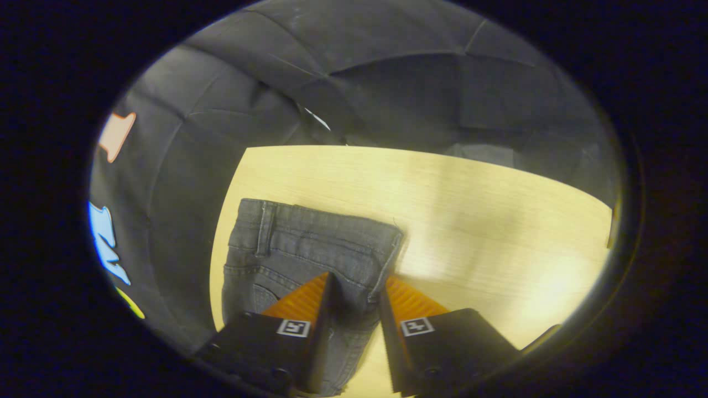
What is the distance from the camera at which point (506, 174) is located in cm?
11.1

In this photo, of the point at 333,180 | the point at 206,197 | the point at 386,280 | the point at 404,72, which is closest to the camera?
the point at 386,280

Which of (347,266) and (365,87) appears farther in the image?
(365,87)

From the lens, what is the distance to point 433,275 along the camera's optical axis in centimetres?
12.0

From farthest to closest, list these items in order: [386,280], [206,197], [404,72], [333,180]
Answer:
[206,197]
[404,72]
[333,180]
[386,280]

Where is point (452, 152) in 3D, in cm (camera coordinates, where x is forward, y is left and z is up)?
(64.3, -41.1, 24.2)

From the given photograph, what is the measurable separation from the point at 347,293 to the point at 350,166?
139mm

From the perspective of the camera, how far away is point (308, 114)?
55.7 cm

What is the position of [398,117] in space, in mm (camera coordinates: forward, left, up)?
(478, -135, 301)

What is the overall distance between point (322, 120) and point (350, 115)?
0.111 metres

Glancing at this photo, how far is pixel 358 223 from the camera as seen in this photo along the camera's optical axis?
150mm

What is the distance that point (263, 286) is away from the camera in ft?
0.510

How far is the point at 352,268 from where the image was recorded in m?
0.136

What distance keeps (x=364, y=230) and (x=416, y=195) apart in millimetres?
55

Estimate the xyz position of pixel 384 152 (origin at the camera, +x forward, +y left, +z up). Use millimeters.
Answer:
(170, -29, 58)

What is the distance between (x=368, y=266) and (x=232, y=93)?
1.951ft

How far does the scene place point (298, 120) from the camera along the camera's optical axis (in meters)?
0.540

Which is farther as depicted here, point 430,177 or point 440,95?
point 440,95

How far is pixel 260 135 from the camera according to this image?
1.559ft

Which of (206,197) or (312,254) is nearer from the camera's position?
(312,254)

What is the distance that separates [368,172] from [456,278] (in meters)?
0.134

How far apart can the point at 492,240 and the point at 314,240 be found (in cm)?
15.3

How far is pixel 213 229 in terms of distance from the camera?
43.4cm
